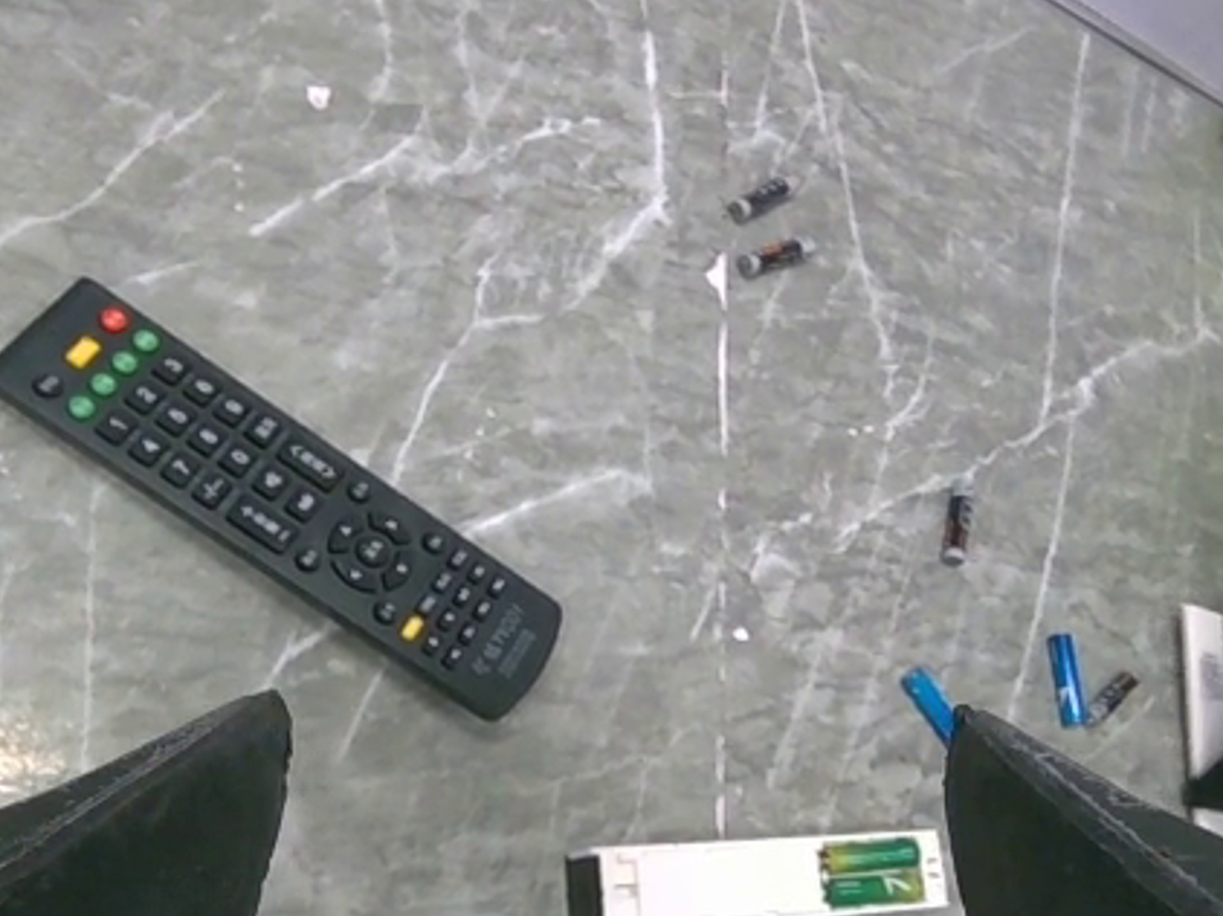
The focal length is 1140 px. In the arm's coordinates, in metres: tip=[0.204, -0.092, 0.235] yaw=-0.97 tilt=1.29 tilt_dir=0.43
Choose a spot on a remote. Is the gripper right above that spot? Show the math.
Remote: pixel (94, 369)
Where the gripper would land: (241, 885)
Offset right in the picture ≈ -0.066 m
Offset up in the picture ≈ 0.144 m
Picture right, in the arm's axes = (cos(yaw), sin(yaw)) = (cos(-0.97), sin(-0.97)) = (0.565, -0.825)
Picture up, in the arm's axes = (-sin(yaw), cos(yaw)) = (0.825, 0.565)
Move = offset right · picture right + offset up · picture up = -0.066 · (0.565, -0.825) + 0.144 · (0.825, 0.565) = (0.082, 0.136) m
Target = tip + move = (0.204, -0.092) + (0.082, 0.136) = (0.286, 0.044) m
Length of the move = √(0.082² + 0.136²) = 0.159 m
Lined up (within 0.02 m)? 0.159 ≥ 0.02, so no
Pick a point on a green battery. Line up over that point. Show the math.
Green battery: pixel (853, 891)
Where the gripper would land: (241, 885)
Offset right in the picture ≈ 0.208 m
Offset up in the picture ≈ 0.010 m
Picture right, in the arm's axes = (cos(yaw), sin(yaw)) = (cos(-0.97), sin(-0.97)) = (0.565, -0.825)
Picture up, in the arm's axes = (-sin(yaw), cos(yaw)) = (0.825, 0.565)
Move = offset right · picture right + offset up · picture up = 0.208 · (0.565, -0.825) + 0.010 · (0.825, 0.565) = (0.126, -0.166) m
Target = tip + move = (0.204, -0.092) + (0.126, -0.166) = (0.330, -0.258) m
Length of the move = √(0.126² + (-0.166)²) = 0.208 m
Lined up already (within 0.02 m)? 0.208 ≥ 0.02, so no
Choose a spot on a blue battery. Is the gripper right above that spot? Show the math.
Blue battery: pixel (1073, 705)
Where the gripper would land: (241, 885)
Offset right in the picture ≈ 0.353 m
Offset up in the picture ≈ 0.103 m
Picture right, in the arm's axes = (cos(yaw), sin(yaw)) = (cos(-0.97), sin(-0.97)) = (0.565, -0.825)
Picture up, in the arm's axes = (-sin(yaw), cos(yaw)) = (0.825, 0.565)
Move = offset right · picture right + offset up · picture up = 0.353 · (0.565, -0.825) + 0.103 · (0.825, 0.565) = (0.284, -0.233) m
Target = tip + move = (0.204, -0.092) + (0.284, -0.233) = (0.488, -0.325) m
Length of the move = √(0.284² + (-0.233)²) = 0.367 m
Lined up (within 0.02 m)? 0.367 ≥ 0.02, so no
